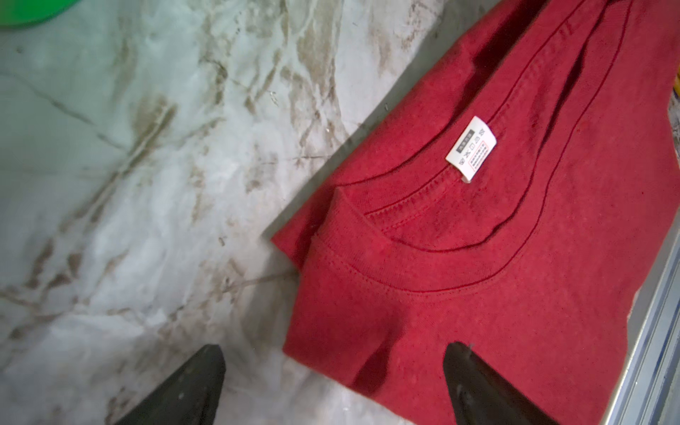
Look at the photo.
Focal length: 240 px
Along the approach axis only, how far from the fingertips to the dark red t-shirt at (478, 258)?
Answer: 4.2 cm
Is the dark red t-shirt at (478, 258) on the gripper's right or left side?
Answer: Right
